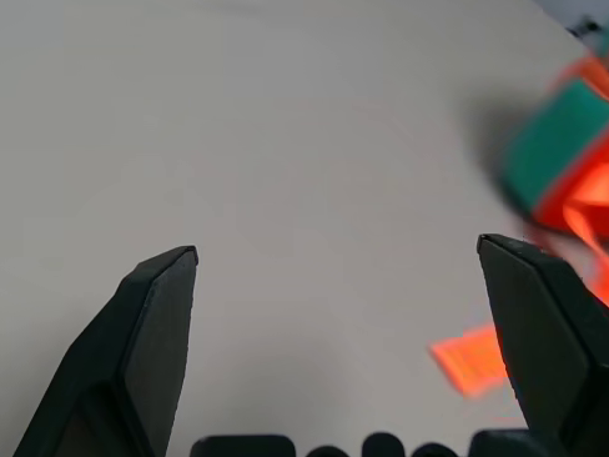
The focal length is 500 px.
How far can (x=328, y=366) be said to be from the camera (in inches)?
8.29

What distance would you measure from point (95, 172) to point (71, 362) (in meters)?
0.16

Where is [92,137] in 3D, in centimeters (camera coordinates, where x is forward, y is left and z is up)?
(23.6, 10.1, 4.3)

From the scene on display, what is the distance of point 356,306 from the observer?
0.787ft

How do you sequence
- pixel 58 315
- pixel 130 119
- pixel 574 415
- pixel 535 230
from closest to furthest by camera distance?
1. pixel 574 415
2. pixel 58 315
3. pixel 130 119
4. pixel 535 230

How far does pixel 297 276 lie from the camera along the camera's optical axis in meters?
0.23

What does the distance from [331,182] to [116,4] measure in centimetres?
18.0

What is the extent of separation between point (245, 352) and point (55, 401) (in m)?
0.13

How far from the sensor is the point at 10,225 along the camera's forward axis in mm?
188

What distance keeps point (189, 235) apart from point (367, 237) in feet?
0.34

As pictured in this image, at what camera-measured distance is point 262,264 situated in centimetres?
23.1

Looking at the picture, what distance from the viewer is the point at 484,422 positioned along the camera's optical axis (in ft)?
0.74

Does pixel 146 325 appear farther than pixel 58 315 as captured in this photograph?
No

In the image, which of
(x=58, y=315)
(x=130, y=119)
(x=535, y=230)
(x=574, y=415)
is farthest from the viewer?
(x=535, y=230)

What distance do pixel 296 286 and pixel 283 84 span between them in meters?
0.17

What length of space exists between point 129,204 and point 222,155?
6.6 cm

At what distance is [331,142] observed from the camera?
0.32m

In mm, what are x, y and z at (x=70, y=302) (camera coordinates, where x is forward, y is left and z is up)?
(180, 86, -27)

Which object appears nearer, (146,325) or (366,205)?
(146,325)

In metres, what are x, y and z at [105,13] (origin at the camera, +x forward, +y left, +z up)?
(0.305, 0.123, 0.133)

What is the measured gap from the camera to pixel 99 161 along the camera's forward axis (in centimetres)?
22.8

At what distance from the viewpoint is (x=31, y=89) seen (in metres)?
0.24

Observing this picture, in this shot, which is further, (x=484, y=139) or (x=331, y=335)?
(x=484, y=139)
